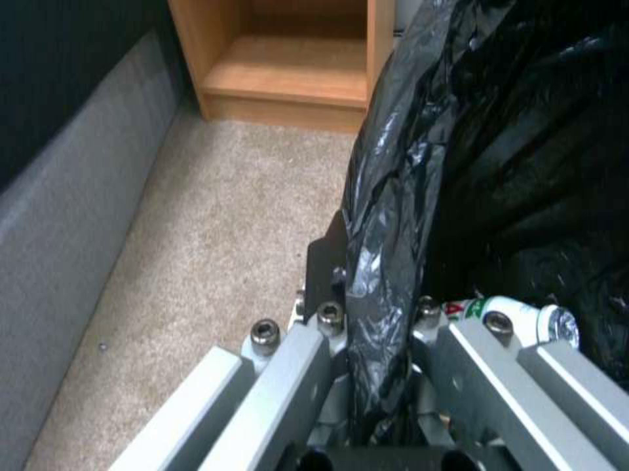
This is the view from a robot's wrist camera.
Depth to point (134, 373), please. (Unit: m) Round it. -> 0.43 m
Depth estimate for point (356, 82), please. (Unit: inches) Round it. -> 25 in
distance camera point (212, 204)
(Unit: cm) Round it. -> 59 cm
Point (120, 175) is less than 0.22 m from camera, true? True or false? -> false
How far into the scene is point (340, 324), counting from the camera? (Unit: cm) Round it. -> 10 cm
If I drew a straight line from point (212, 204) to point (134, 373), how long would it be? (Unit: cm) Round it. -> 25 cm
